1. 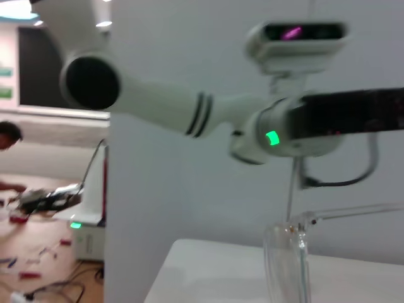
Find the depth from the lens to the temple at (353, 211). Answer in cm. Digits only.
71.2
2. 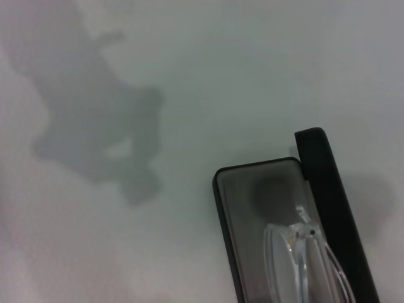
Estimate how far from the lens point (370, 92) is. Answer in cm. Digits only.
32.9
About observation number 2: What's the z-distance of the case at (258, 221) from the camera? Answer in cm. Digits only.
26.6
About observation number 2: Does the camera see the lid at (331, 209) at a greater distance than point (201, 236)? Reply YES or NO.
NO.
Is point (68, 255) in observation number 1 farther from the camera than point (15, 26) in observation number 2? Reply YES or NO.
YES.
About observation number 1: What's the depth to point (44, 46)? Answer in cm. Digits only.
536.5
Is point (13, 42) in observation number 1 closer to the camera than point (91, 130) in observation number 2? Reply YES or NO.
NO.
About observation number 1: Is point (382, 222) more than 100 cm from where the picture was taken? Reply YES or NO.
NO.
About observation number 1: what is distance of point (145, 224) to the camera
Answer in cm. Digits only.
78.6
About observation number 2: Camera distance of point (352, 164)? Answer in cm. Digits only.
30.6
